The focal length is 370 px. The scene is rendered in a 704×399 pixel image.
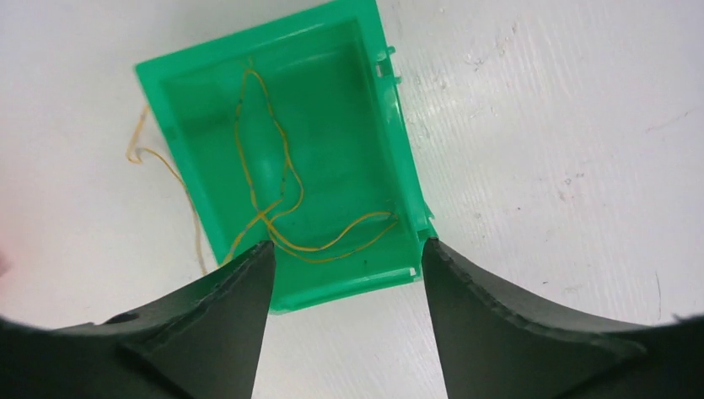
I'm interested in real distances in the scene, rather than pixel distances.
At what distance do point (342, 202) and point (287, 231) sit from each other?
0.162 ft

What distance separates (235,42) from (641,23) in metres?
0.262

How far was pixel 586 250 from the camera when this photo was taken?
0.960 feet

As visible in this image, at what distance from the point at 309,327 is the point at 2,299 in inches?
10.36

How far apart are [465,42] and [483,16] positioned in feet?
0.063

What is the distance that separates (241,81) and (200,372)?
0.702 ft

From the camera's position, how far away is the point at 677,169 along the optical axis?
0.892ft

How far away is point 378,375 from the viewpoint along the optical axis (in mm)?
330

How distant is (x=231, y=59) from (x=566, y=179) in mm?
248

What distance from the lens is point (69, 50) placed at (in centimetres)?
24.9

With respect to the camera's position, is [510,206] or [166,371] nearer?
[166,371]

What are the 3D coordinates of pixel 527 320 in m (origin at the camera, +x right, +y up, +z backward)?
(0.032, -0.022, -0.066)

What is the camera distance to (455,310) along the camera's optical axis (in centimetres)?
10.2

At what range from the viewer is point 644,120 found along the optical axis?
26.2 cm

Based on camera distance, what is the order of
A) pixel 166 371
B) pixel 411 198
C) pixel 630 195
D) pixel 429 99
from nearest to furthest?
pixel 166 371
pixel 411 198
pixel 429 99
pixel 630 195

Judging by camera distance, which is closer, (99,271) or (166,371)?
(166,371)

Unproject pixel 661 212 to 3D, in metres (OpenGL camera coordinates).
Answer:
(0.242, -0.010, -0.282)

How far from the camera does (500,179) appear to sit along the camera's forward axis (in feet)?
0.903

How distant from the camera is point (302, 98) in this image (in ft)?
0.836

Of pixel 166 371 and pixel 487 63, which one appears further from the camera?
pixel 487 63

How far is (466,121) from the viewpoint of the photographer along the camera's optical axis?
10.33 inches

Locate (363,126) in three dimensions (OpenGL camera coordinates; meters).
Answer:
(0.008, 0.052, -0.261)

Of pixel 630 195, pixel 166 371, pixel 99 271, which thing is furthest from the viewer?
pixel 99 271
